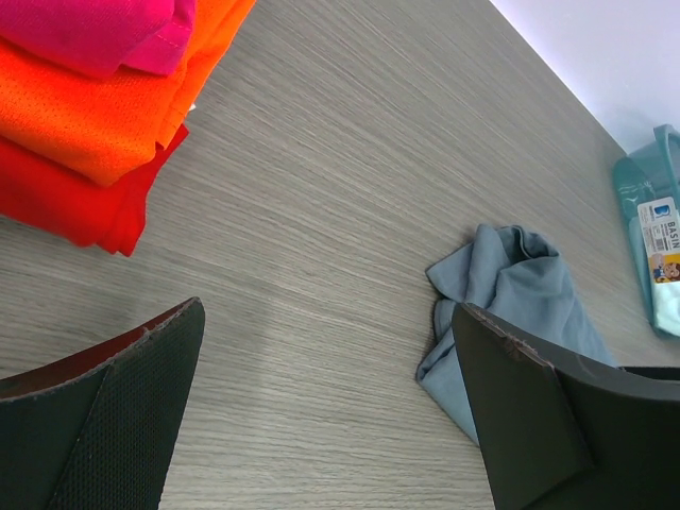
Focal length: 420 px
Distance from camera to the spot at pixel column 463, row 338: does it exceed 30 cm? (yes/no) No
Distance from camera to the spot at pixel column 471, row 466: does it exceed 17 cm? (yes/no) Yes
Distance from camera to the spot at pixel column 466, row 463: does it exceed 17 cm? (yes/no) Yes
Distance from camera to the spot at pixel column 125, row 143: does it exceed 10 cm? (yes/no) Yes
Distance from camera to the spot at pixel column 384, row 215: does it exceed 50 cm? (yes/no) No
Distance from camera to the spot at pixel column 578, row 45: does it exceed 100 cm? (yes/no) No
